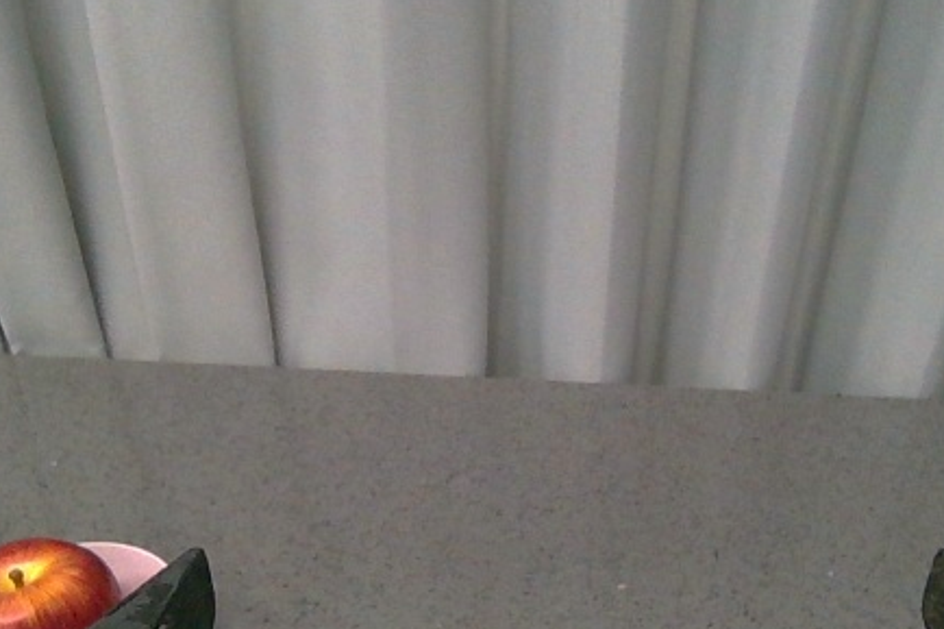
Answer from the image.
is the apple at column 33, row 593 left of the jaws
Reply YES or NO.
YES

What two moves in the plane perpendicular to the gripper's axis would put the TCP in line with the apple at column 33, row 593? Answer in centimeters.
You'd move 21.0 centimeters to the left and 20.8 centimeters down.

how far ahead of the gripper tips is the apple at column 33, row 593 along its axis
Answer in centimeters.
Something like 20.9 centimeters.

